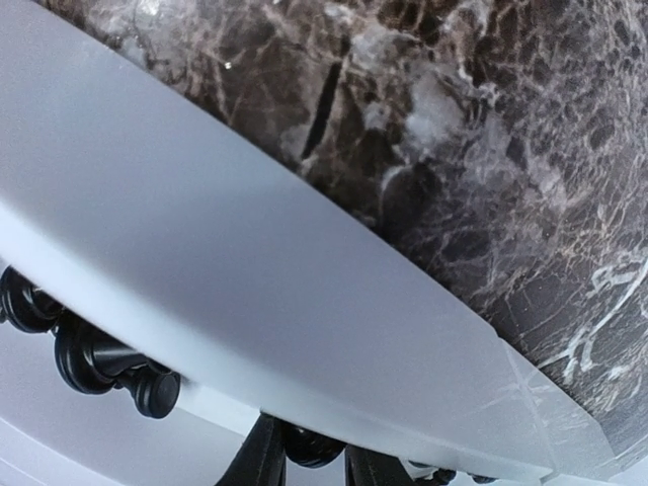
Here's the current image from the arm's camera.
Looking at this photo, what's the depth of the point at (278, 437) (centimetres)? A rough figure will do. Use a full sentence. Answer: Along the camera's viewing axis, the point at (278, 437) is 8 cm out.
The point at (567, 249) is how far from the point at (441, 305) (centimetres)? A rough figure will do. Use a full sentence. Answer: Going straight from the point at (441, 305) to the point at (567, 249) covers 4 cm.
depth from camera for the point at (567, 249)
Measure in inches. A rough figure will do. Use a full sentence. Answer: Seen from the camera, the point at (567, 249) lies at a depth of 3 in.
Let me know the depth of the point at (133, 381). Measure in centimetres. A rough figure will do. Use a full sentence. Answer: From where the picture was taken, the point at (133, 381) is about 7 cm away.
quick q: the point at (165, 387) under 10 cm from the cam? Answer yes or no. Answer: Yes.
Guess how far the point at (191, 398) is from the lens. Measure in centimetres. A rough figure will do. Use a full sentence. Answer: Measured from the camera, the point at (191, 398) is 9 cm away.
